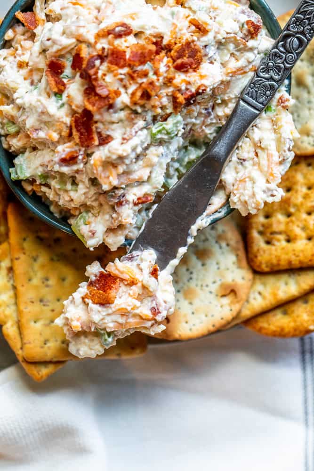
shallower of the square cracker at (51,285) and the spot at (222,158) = The spot at (222,158).
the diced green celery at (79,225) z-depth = 31.5 cm.
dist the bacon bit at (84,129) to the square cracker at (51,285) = 9.6 cm.
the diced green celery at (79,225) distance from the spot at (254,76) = 8.2 cm.
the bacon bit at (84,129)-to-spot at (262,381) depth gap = 10.7 cm.
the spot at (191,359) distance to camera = 40.2 cm.
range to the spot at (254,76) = 31.5 cm.
